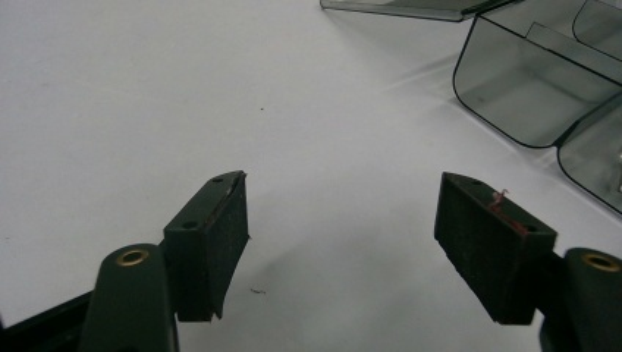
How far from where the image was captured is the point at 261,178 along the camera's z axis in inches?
5.56

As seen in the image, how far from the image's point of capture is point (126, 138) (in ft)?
0.507

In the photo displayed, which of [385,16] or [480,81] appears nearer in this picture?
[480,81]

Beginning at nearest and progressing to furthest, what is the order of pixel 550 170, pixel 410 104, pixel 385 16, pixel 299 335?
1. pixel 299 335
2. pixel 550 170
3. pixel 410 104
4. pixel 385 16

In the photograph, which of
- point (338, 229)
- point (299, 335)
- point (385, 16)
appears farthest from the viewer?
point (385, 16)

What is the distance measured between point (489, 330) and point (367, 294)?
41 mm

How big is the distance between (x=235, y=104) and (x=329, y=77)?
0.058m

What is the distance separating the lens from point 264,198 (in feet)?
0.442

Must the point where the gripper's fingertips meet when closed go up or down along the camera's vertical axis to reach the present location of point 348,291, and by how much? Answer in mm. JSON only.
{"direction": "down", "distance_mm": 33}

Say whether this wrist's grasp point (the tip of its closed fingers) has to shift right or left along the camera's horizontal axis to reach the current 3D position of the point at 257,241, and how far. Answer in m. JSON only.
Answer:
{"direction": "left", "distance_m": 0.030}

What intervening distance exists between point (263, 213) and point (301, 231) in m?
0.017

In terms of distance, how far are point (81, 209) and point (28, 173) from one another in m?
0.036

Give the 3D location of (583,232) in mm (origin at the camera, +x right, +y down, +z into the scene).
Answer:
(109, 23, 127)

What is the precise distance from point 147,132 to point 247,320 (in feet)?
0.346

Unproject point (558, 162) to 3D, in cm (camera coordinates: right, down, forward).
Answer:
(11.5, -0.7, 14.7)

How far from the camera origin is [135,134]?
0.156 metres

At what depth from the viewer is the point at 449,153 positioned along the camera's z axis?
15.2cm

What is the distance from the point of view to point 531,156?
0.152m

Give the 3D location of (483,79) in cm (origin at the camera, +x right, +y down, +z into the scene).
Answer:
(8.7, -4.9, 16.0)

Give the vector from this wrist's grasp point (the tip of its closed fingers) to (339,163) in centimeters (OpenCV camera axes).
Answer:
(0.3, -1.3, 3.3)

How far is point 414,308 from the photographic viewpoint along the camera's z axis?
0.354 feet

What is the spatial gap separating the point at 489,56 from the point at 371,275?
0.117m

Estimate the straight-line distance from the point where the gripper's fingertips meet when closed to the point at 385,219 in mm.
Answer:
28

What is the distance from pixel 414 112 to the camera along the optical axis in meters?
0.170

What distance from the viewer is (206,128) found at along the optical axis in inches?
6.29

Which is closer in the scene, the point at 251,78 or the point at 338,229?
the point at 338,229

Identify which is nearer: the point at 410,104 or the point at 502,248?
the point at 502,248
